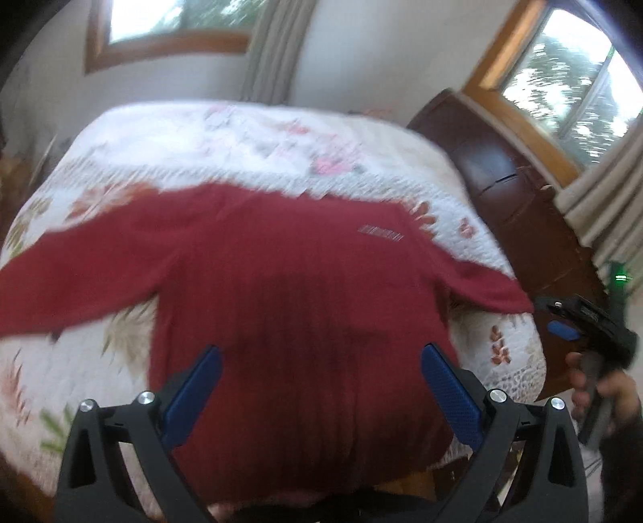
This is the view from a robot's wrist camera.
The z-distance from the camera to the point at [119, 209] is 27 centimetres.
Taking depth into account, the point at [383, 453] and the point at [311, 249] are 30 centimetres apart.
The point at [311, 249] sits 33 centimetres from the camera.
